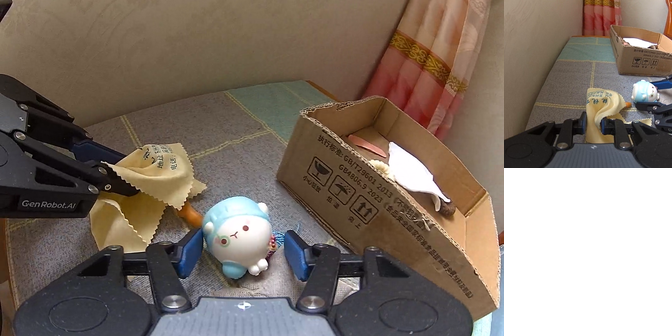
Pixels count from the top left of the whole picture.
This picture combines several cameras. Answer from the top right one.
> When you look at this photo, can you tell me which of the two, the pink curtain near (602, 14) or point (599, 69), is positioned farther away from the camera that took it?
pink curtain near (602, 14)
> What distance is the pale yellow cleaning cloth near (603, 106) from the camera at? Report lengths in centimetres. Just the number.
14.4
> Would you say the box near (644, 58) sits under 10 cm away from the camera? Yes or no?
no
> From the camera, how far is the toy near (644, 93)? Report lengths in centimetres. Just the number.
15.6
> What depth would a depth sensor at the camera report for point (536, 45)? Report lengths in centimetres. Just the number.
21.2
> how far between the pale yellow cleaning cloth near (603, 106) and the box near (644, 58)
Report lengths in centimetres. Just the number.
15.6
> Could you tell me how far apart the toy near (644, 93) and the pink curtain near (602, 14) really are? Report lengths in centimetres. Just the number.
76.3
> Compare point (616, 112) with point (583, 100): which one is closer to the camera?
point (616, 112)
